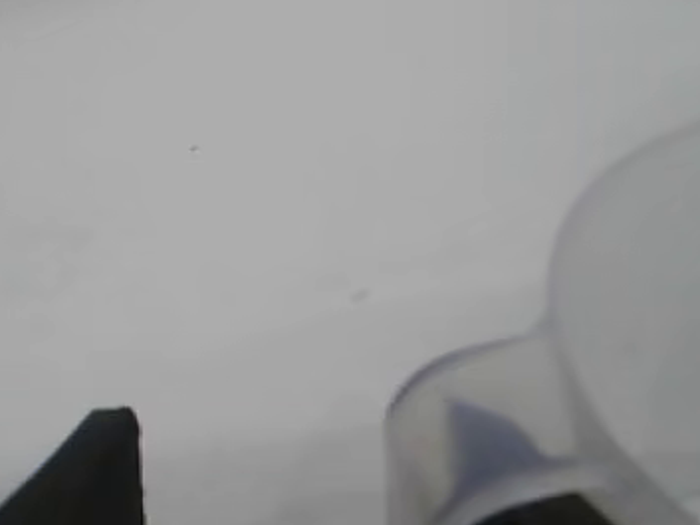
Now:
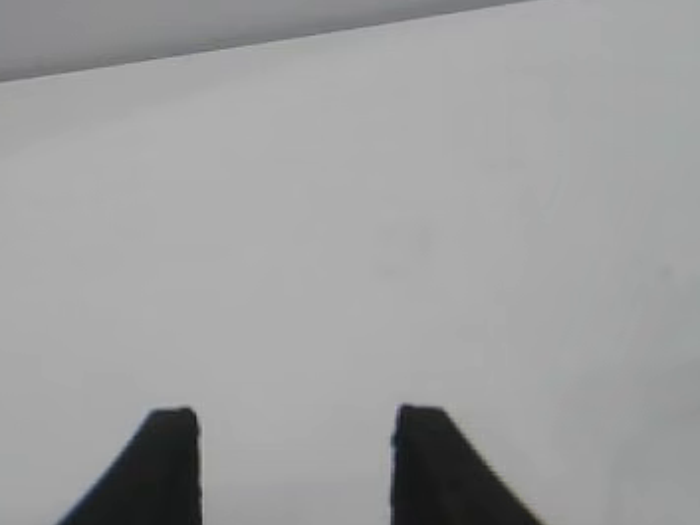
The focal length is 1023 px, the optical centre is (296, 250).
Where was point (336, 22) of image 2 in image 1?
out of view
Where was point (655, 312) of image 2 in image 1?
[331, 341]
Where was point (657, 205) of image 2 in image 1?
[382, 193]
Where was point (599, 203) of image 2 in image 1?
[312, 190]
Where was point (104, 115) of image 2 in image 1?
out of view
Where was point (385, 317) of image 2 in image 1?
out of view
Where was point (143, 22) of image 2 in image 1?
out of view
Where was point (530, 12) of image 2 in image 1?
out of view
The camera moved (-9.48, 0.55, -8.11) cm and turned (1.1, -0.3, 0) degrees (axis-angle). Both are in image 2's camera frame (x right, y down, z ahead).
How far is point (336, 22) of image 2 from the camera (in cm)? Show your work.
Same point in image 1: out of view, so can't triangulate
Depth by eye ~ 45.3 cm
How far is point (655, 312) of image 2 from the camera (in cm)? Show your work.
Same point in image 1: (331, 341)
Lens distortion: small
Without the rotation = (331, 341) rotated by (-1.1, 0.3, 0) degrees = (336, 361)
Disparity in x = 336 - 655 = -319 px
Pixels from centre = 336 - 296 = 40 px
Depth = (focal length * move right - pixels from centre * move ahead) / disparity = (1023 * (-9.48) - 40 * (-8.11)) / (-319) = (-9698.04 - (-324.4)) / (-319) = -9373.64 / (-319) = 29.4 cm
